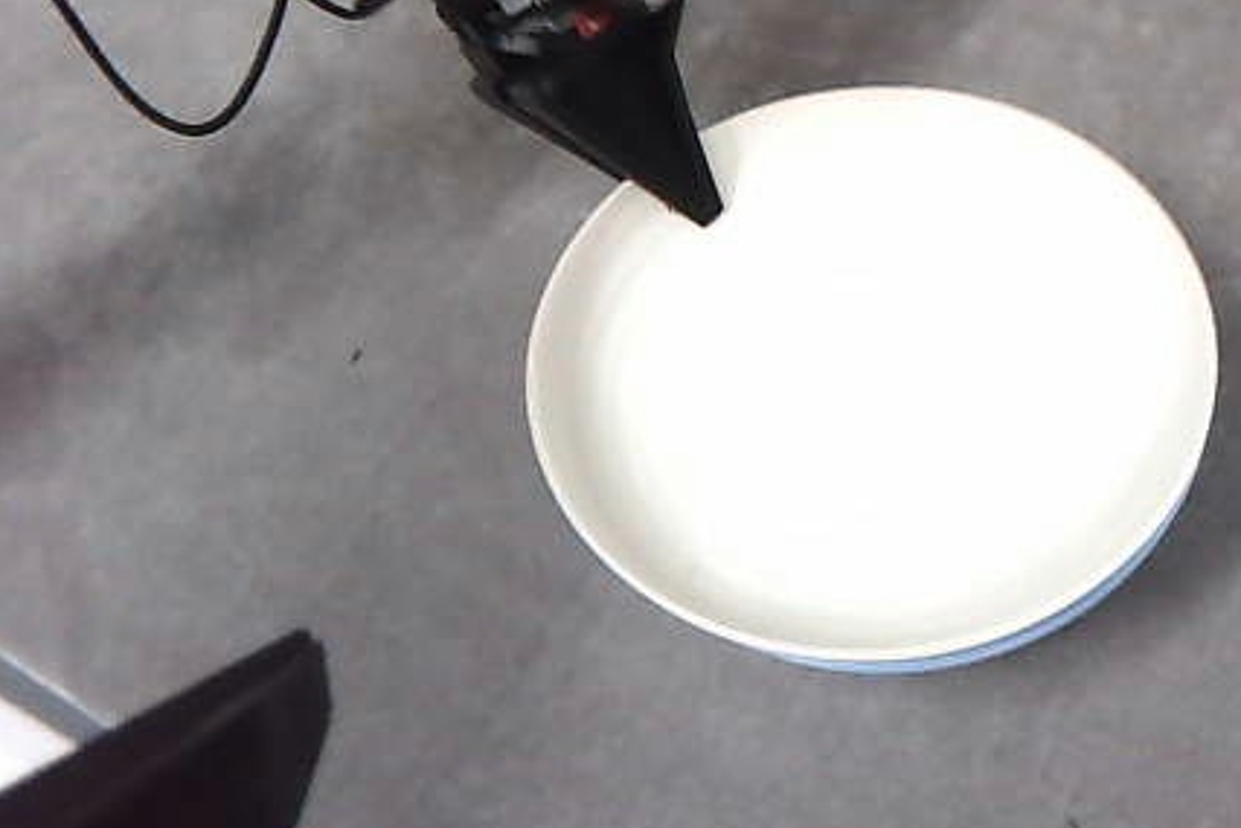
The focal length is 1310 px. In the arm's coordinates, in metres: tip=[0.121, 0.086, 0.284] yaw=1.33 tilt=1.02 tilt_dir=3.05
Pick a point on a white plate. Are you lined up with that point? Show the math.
White plate: pixel (873, 376)
Where the gripper would land, going straight down: below the image
Offset right in the image ≈ -0.033 m
Offset up in the image ≈ 0.205 m
Image right, in the arm's axes = (cos(yaw), sin(yaw)) = (cos(1.33), sin(1.33)) = (0.238, 0.971)
Image up, in the arm's axes = (-sin(yaw), cos(yaw)) = (-0.971, 0.238)
Move = offset right × image right + offset up × image up = -0.033 × (0.238, 0.971) + 0.205 × (-0.971, 0.238) = (-0.207, 0.017) m
New position = tip + move = (0.121, 0.086) + (-0.207, 0.017) = (-0.086, 0.103) m
Length of the move = √((-0.207)² + 0.017²) = 0.208 m
Lined up (within 0.02 m)? 0.208 ≥ 0.02, so no
